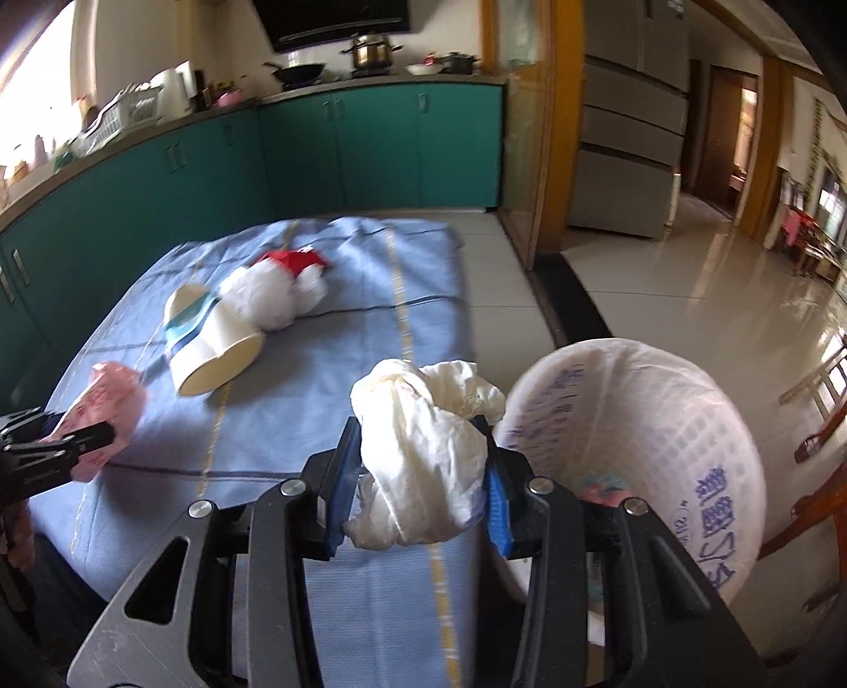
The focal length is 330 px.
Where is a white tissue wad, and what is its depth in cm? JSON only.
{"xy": [423, 433], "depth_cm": 9.6}
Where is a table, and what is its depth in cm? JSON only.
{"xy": [297, 370], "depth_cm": 25.7}
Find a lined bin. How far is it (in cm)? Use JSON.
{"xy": [661, 423], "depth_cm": 29.1}
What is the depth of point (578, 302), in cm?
110.6
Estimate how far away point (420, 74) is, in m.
1.201
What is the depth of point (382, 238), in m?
0.415
